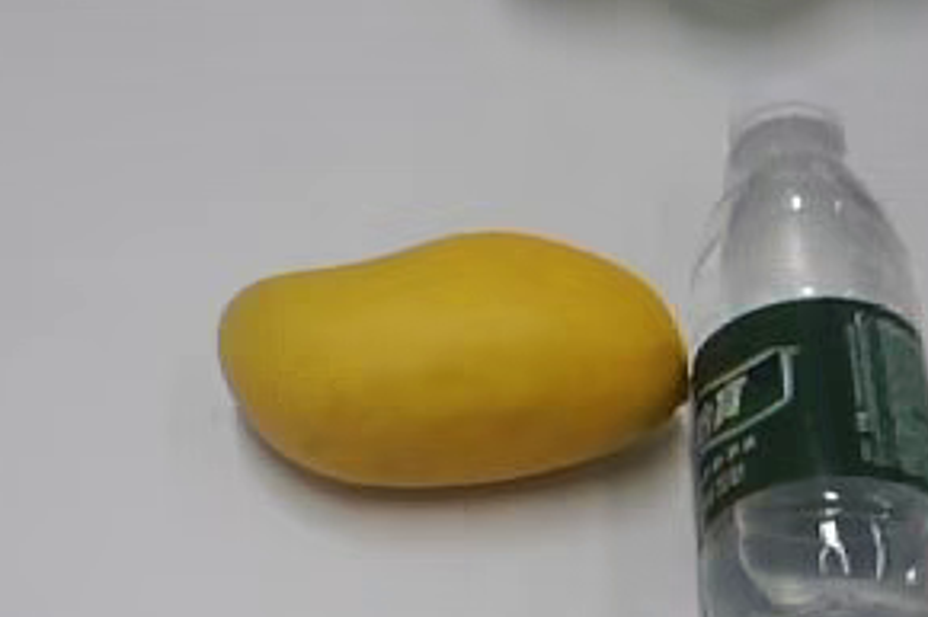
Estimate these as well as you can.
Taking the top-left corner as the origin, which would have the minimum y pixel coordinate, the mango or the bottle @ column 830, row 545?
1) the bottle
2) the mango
2
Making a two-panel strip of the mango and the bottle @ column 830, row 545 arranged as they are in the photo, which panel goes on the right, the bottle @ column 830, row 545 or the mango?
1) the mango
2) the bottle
2
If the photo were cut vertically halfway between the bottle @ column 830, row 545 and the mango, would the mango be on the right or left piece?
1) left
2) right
1
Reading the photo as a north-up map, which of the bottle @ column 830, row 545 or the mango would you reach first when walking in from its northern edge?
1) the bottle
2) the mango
2
